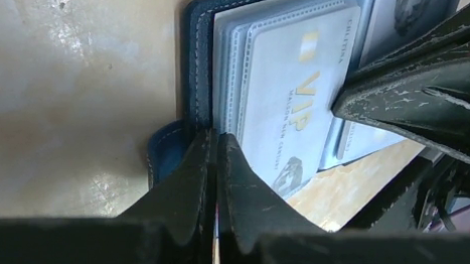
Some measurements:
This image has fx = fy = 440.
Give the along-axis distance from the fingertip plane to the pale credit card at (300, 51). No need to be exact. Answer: About 3 cm
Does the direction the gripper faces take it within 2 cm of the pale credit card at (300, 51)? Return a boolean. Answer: False
